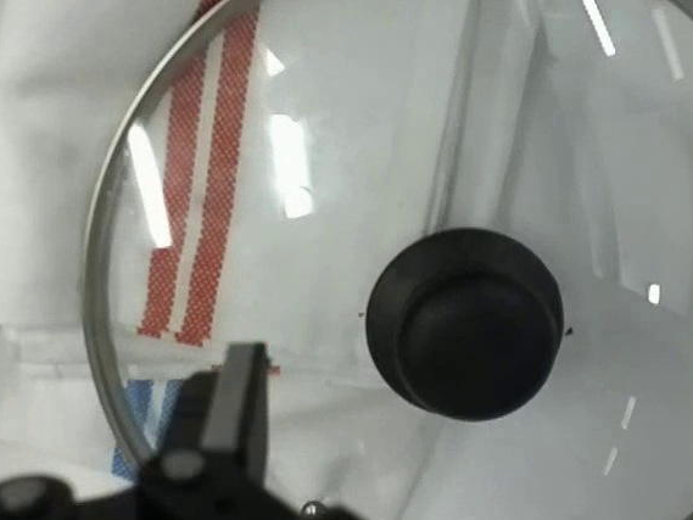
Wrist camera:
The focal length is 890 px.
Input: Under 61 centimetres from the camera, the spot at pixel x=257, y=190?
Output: Yes
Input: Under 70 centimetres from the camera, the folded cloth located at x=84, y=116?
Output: Yes
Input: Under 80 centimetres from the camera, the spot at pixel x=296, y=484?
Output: Yes
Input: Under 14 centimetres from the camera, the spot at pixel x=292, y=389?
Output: No
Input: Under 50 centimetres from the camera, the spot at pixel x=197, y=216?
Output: Yes
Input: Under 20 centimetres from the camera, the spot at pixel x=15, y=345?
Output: No
